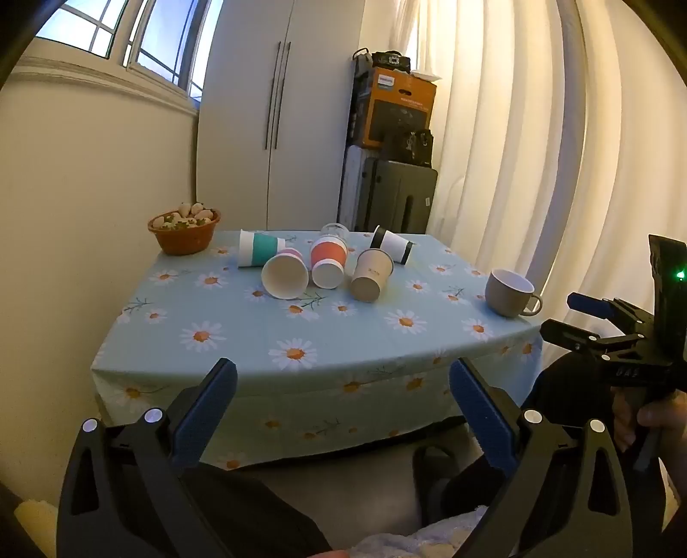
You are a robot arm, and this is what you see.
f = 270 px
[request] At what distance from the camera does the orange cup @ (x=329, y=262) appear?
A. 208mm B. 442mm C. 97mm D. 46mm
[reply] B
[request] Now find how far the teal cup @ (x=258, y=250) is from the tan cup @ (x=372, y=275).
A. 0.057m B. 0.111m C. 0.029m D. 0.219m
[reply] D
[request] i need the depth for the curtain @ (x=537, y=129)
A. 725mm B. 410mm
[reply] A
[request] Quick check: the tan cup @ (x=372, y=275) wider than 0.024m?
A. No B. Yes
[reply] B
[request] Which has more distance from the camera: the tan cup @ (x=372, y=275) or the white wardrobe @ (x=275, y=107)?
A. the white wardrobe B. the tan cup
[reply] A
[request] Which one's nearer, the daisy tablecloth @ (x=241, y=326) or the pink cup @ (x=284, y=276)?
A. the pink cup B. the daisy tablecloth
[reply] B
